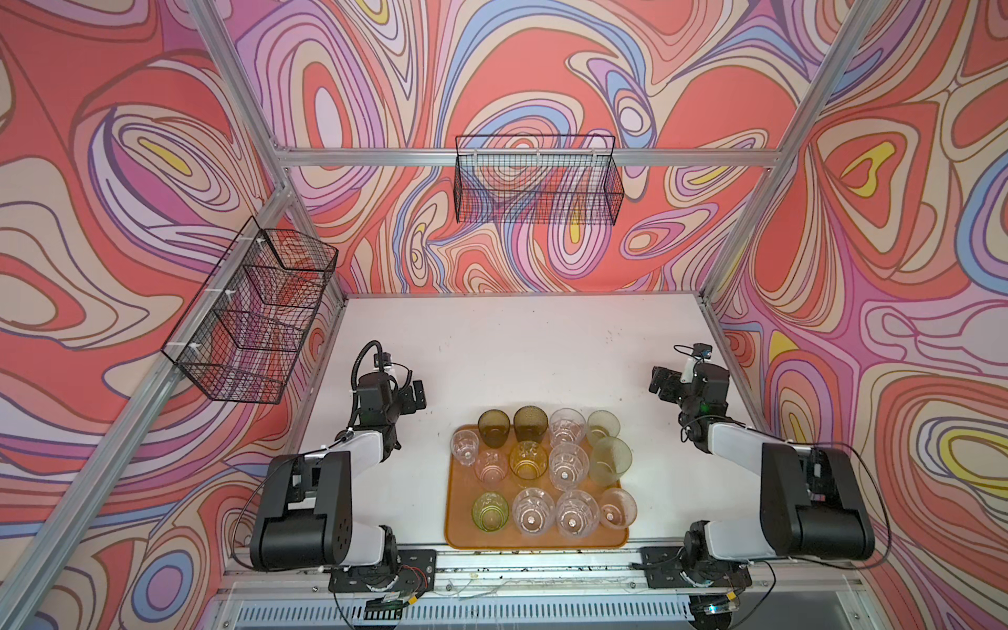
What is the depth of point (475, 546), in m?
0.777
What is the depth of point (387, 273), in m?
1.202
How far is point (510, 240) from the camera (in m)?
1.122
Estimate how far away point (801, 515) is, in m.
0.445
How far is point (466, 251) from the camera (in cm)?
114.1
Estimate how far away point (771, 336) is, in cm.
97.7
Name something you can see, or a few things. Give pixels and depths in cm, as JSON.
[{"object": "yellow glass", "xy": [528, 460], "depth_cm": 87.9}, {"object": "tall pale green glass", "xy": [610, 458], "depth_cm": 87.6}]
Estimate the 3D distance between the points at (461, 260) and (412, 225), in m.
0.177
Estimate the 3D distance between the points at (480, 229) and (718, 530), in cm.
87.8
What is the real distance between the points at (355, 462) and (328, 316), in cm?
78.2
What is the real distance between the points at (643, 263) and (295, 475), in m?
1.059
